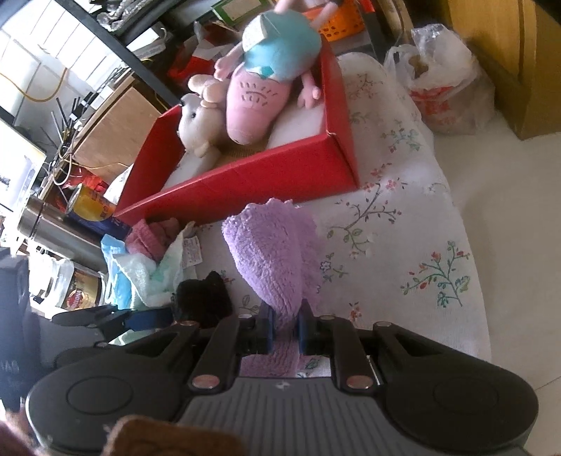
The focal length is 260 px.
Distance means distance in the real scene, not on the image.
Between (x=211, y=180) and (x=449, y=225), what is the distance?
19.2 cm

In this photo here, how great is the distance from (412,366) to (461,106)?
0.586 metres

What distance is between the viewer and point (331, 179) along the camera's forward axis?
0.200m

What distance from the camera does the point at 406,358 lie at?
0.204ft

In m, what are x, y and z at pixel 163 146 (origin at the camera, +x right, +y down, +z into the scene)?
(-0.186, -0.153, 0.360)

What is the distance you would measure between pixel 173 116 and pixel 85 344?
0.352m

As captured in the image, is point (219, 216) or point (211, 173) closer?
point (211, 173)

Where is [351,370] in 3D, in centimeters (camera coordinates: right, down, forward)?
(1.8, 3.3, 6.1)

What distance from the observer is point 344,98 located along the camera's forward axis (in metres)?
0.245

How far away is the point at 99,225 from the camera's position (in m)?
0.330

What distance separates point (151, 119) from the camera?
25.45 inches

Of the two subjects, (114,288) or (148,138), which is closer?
(114,288)

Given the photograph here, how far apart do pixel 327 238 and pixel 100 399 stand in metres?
0.192

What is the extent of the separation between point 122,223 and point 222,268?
0.759 ft

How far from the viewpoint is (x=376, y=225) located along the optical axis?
19.4cm

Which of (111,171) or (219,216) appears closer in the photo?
(219,216)

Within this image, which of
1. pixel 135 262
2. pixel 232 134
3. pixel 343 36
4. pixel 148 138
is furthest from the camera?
pixel 343 36

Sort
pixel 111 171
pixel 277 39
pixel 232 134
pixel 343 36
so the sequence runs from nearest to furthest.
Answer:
pixel 277 39, pixel 232 134, pixel 343 36, pixel 111 171

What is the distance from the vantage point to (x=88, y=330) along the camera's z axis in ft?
0.486

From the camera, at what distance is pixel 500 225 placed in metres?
0.363

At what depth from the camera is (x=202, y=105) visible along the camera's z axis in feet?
0.875

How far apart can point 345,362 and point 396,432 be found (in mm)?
27

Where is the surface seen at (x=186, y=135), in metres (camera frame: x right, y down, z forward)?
(-0.118, -0.134, 0.289)
